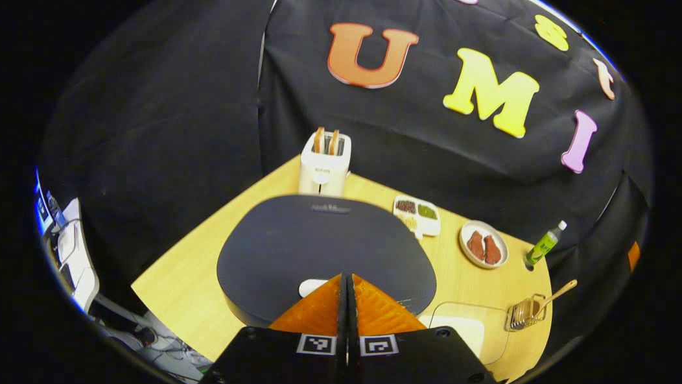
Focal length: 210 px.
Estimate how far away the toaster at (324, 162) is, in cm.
47.1
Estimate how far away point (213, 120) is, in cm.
59.5
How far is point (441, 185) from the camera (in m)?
0.74
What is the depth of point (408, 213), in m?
0.57
